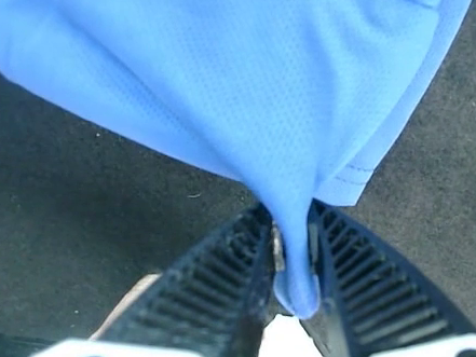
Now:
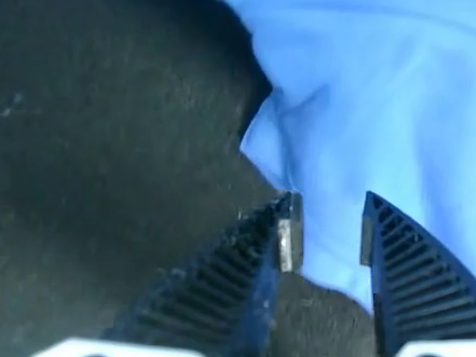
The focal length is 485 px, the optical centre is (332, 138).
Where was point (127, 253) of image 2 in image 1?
[42, 203]
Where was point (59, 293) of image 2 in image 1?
[18, 256]
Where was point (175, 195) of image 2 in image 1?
[43, 138]
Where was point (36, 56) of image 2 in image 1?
out of view
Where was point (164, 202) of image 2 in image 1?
[39, 147]
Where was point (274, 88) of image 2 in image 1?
moved
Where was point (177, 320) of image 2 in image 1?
on the gripper
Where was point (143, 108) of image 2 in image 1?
out of view
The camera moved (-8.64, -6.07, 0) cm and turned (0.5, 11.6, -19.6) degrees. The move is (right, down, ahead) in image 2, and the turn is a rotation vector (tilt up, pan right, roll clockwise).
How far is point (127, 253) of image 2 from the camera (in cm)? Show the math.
Same point in image 1: (42, 203)
Lens distortion: small
Without the rotation = (42, 203) rotated by (-0.5, -11.6, 19.6) degrees = (-118, 82)
Disparity in x = -118 − 127 = -245 px
Pixels from centre = -118 − 332 = -450 px
Depth = (focal length × move right − pixels from centre × move ahead) / disparity = (485 × (-8.64) − (-450) × 0) / (-245) = (-4190.4 − 0) / (-245) = -4190.4 / (-245) = 17.1 cm
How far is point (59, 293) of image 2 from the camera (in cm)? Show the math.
Same point in image 1: (18, 256)
Lens distortion: small
Without the rotation = (18, 256) rotated by (-0.5, -11.6, 19.6) degrees = (-172, 131)
Disparity in x = -172 − 59 = -231 px
Pixels from centre = -172 − 332 = -504 px
Depth = (focal length × move right − pixels from centre × move ahead) / disparity = (485 × (-8.64) − (-504) × 0) / (-231) = (-4190.4 − 0) / (-231) = -4190.4 / (-231) = 18.1 cm
